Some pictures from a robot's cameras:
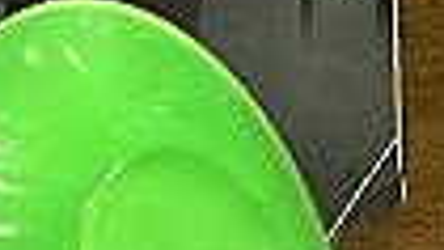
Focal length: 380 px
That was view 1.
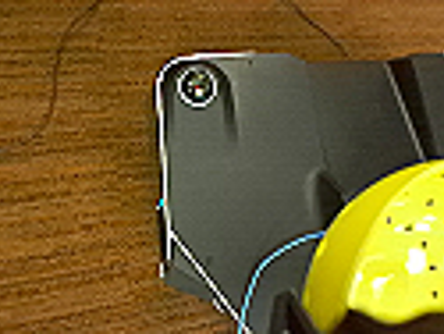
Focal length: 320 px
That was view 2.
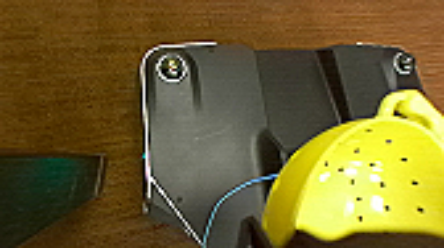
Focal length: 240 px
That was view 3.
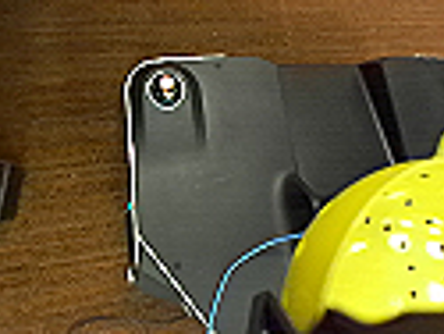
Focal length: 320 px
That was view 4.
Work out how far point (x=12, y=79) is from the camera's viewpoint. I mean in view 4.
0.691 meters.
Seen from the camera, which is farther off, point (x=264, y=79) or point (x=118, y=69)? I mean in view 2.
Point (x=118, y=69).
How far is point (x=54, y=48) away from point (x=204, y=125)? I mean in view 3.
0.552 meters.
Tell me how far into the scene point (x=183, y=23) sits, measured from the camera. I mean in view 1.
0.526 meters.
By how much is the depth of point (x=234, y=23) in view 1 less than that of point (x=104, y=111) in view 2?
0.244 meters.
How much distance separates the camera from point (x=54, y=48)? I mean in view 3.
0.679 meters.
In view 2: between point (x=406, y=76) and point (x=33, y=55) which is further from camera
Point (x=33, y=55).
